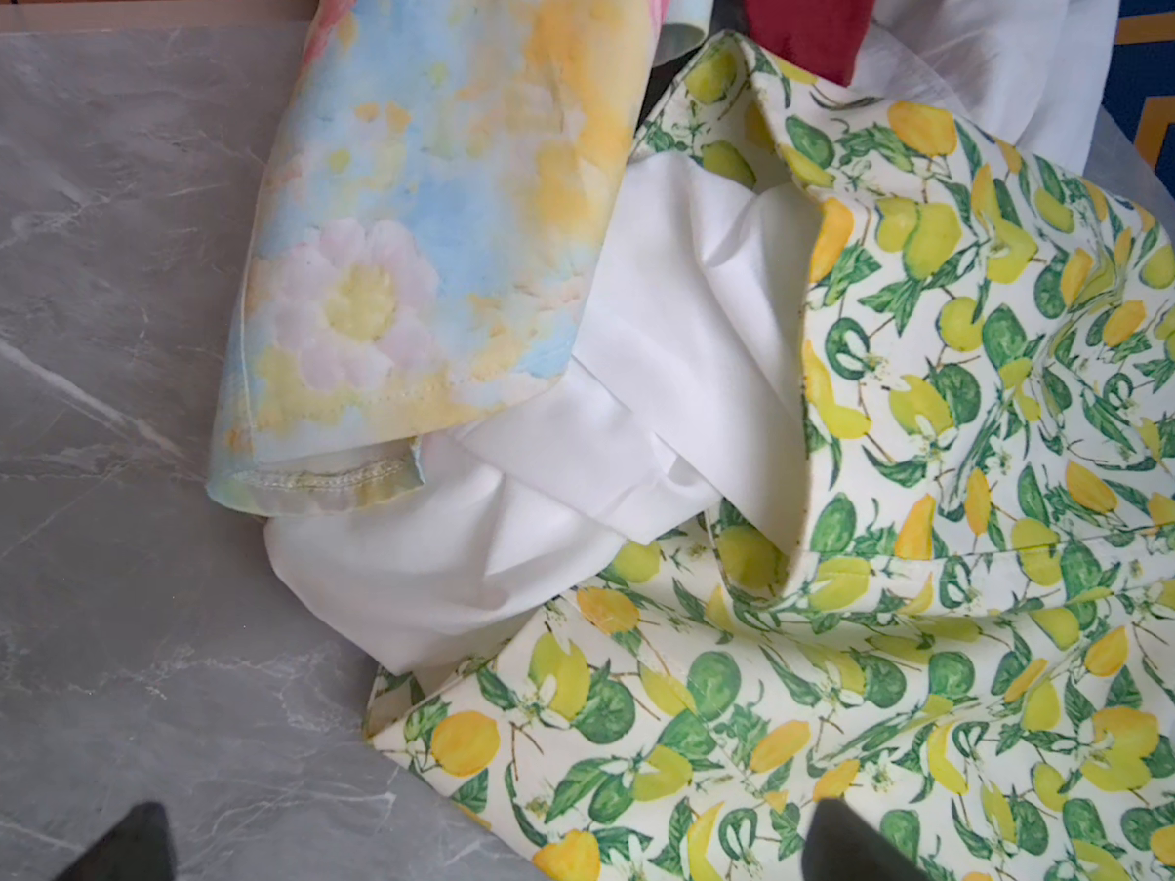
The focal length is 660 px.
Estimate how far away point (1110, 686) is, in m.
0.30
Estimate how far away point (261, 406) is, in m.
0.20
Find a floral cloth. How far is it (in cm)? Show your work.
Position in the image: (454, 140)
Edge pixels: (269, 165), (607, 221)
Size in the image = sqrt((607 - 269)^2 + (221 - 165)^2) = 343 px
Real size: about 11.1 cm
Distance from the camera = focal length * real size / size in the image = 660 * 11.1 / 343 = 21.4 cm
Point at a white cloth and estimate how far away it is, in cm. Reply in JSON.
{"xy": [988, 39], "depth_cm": 29.0}
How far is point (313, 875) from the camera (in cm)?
22.2
